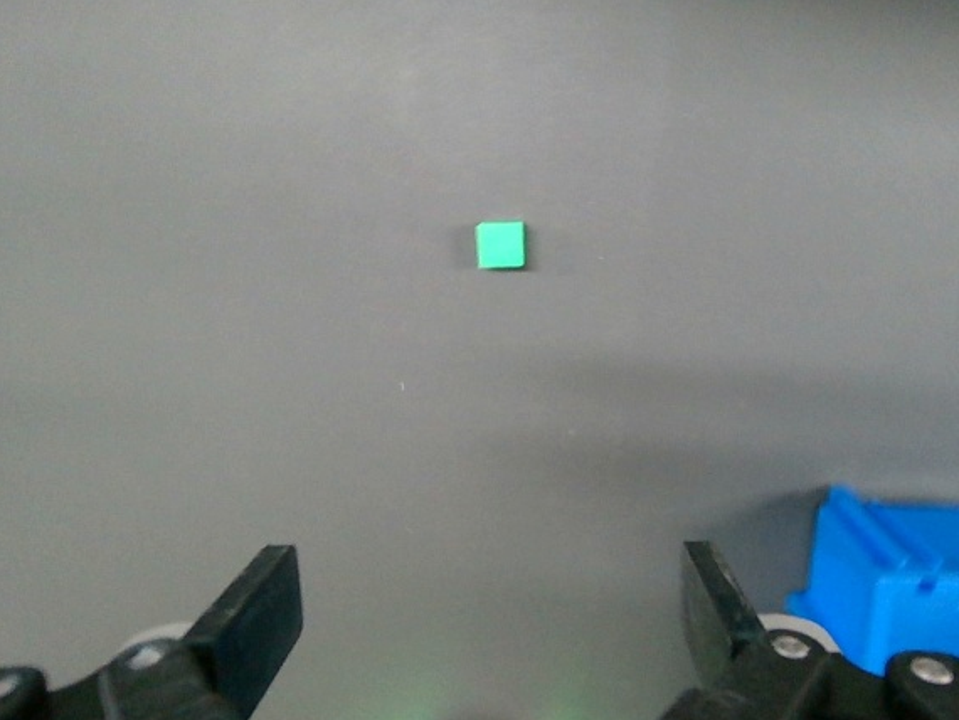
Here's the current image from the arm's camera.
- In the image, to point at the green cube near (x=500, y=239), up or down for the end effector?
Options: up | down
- up
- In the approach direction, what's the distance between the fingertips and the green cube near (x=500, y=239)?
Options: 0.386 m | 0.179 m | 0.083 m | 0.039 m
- 0.386 m
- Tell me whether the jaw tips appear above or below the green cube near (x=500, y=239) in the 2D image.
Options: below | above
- below
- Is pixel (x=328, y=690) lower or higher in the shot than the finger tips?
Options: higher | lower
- lower
